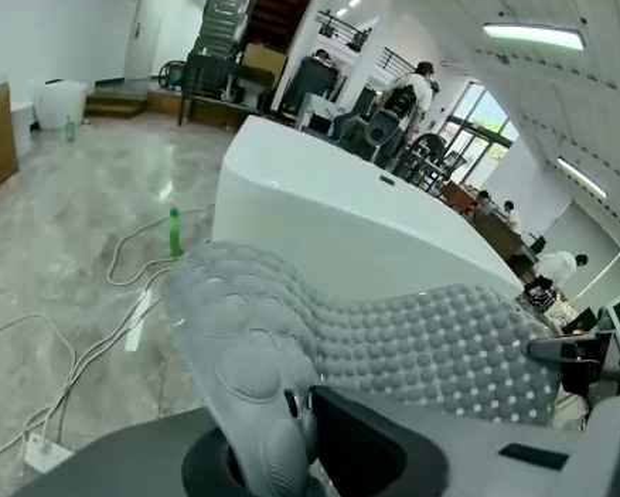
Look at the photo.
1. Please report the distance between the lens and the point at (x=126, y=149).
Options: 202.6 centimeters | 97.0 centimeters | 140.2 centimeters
140.2 centimeters
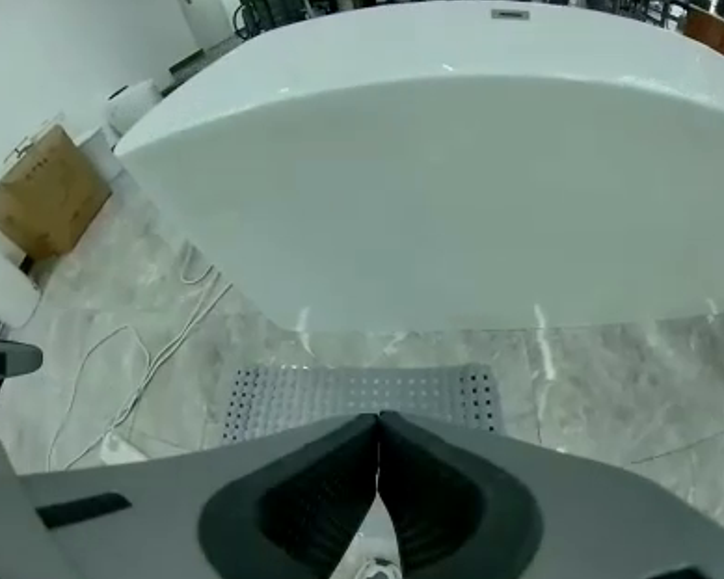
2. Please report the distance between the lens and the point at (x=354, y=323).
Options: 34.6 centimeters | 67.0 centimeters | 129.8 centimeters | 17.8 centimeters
67.0 centimeters
